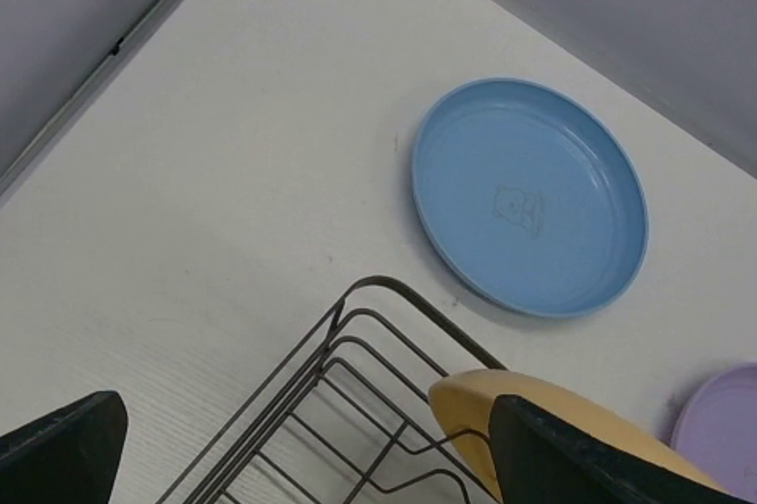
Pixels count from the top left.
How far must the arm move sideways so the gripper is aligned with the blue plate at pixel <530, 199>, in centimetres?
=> Right by 16.1cm.
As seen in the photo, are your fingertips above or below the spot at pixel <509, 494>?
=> Above.
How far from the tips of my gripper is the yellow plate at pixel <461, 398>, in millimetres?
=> Roughly 155mm.
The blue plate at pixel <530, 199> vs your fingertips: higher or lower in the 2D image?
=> Higher.
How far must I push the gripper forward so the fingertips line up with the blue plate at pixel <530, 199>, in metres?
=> Roughly 0.311m.
